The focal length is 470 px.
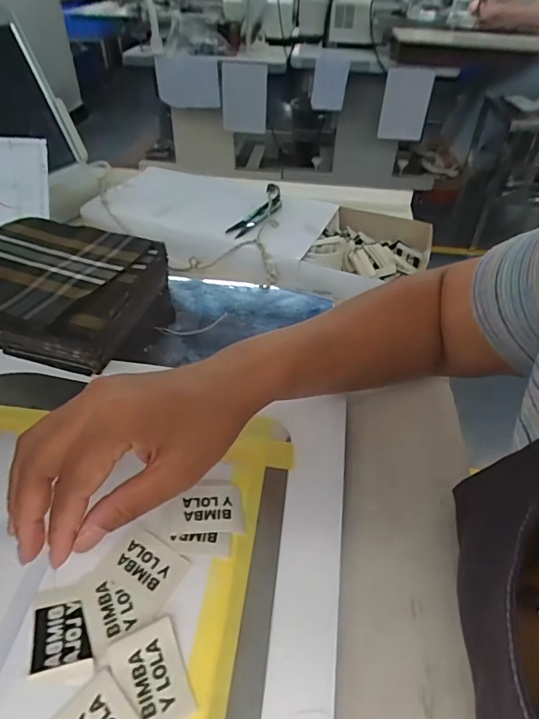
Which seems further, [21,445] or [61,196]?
[61,196]

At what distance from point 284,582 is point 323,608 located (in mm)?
27

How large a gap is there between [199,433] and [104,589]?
115mm

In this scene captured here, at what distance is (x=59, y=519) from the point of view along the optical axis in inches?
9.08

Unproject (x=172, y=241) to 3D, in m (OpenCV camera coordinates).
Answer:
(-0.119, -0.146, 0.576)

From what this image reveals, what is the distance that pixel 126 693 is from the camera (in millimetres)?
241

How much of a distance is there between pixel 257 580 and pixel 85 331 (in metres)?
0.23

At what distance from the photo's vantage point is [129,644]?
10.07 inches

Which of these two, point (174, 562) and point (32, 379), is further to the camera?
point (32, 379)

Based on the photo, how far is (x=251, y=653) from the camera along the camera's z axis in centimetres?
25.7

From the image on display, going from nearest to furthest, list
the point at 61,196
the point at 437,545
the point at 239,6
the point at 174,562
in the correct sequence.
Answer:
the point at 174,562
the point at 437,545
the point at 61,196
the point at 239,6

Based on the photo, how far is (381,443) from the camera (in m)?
0.38

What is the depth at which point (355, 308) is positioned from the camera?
0.36 meters

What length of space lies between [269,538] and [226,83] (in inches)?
87.33

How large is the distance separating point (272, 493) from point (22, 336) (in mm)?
251

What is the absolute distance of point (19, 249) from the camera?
0.46 metres

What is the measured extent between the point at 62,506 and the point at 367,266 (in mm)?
435

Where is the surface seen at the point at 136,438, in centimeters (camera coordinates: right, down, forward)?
(-6.7, 4.0, 23.7)

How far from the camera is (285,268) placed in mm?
526

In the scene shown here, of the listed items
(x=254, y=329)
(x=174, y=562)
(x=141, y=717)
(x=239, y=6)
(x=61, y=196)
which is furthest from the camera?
(x=239, y=6)

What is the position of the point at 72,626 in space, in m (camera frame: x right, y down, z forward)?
(-0.112, 0.151, 0.265)

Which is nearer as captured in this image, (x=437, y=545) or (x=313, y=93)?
(x=437, y=545)

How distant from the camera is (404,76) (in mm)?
2219
